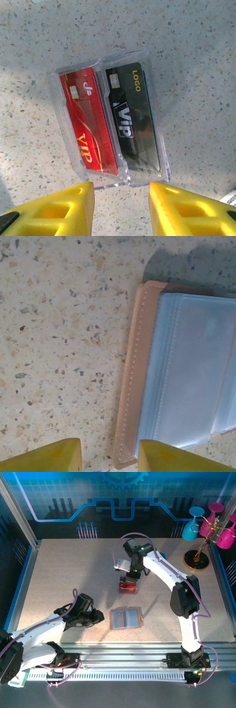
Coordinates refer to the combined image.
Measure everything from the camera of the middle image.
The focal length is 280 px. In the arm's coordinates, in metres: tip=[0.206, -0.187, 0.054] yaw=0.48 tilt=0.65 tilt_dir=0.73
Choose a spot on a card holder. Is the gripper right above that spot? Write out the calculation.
Card holder: at (204, 368)
Going straight down, the gripper lands at: (49, 399)
Offset right in the image ≈ 0.093 m
Offset up in the image ≈ -0.002 m
Image right, in the arm's axes = (cos(yaw), sin(yaw)) = (cos(0.48), sin(0.48)) = (0.887, 0.462)
Image up, in the arm's axes = (-sin(yaw), cos(yaw)) = (-0.462, 0.887)
Move = offset right × image right + offset up × image up = 0.093 × (0.887, 0.462) + (-0.002) × (-0.462, 0.887) = (0.083, 0.041) m
New position = tip + move = (0.206, -0.187) + (0.083, 0.041) = (0.289, -0.146) m
Distance to move = √(0.083² + 0.041²) = 0.093 m
Lined up (within 0.02 m)? 0.093 ≥ 0.02, so no
